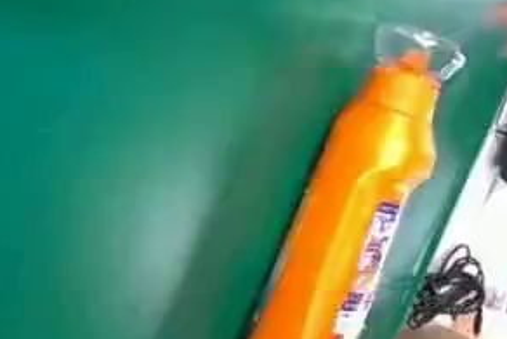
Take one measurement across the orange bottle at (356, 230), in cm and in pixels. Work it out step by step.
True size ≈ 7.0 cm
Opposite edges: (301, 206), (389, 244)
Size in pixels = √((389 − 301)² + (244 − 206)²) = 96 px
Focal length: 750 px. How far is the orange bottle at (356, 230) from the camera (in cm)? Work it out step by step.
Depth = focal length × true size / size in pixels = 750 × 7.0 / 96 = 54.7 cm
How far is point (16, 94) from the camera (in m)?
0.320
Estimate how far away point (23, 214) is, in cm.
35.3
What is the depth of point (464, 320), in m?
0.943
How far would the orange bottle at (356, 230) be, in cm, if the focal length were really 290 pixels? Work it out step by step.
Depth = focal length × true size / size in pixels = 290 × 7.0 / 96 = 21.1 cm
